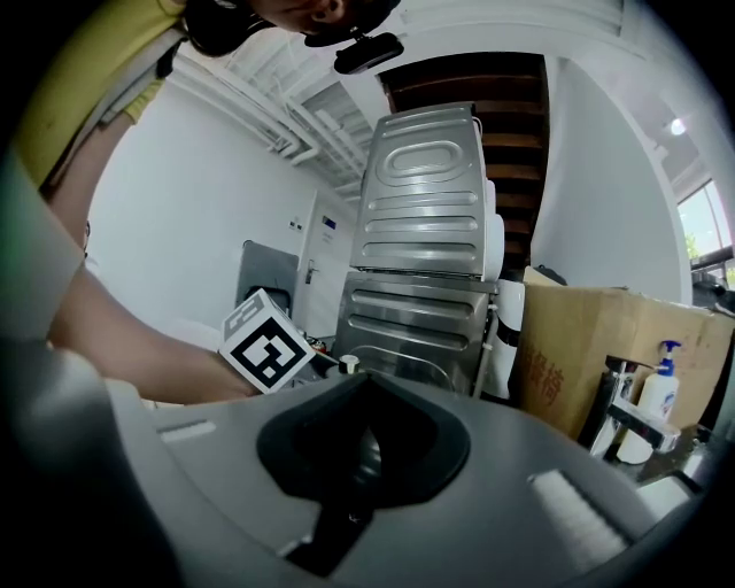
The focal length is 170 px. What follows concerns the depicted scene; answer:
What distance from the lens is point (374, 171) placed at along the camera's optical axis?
0.659 meters

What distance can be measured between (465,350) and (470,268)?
24.3cm

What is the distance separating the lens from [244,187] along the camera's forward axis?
1378 millimetres

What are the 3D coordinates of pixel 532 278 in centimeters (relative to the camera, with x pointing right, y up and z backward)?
(60.1, 4.8, -50.6)

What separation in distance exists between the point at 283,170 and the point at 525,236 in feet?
9.206

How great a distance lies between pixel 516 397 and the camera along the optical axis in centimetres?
45.7

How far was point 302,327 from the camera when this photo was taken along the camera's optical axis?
2.294m

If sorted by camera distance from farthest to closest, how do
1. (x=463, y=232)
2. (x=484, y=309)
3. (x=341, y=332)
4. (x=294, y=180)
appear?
(x=294, y=180), (x=341, y=332), (x=463, y=232), (x=484, y=309)

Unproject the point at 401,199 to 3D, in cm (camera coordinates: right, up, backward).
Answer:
(11.5, 34.0, -59.4)

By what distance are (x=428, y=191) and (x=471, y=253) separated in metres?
0.268

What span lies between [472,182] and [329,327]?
8.815ft

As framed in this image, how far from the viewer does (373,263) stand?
0.622 m

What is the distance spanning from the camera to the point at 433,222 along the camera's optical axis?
0.534m

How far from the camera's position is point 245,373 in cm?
12.6

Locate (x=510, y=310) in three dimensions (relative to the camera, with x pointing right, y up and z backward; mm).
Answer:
(861, -119, -897)

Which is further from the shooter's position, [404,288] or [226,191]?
[226,191]

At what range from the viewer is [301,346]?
0.153 metres

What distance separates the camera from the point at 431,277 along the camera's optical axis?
52.8 centimetres

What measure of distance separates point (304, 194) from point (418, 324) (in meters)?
2.270

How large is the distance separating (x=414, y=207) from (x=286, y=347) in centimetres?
59.5

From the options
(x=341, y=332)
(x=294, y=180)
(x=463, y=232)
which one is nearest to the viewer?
(x=463, y=232)

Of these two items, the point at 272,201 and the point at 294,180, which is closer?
the point at 272,201

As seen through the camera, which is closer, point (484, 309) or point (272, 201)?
point (484, 309)
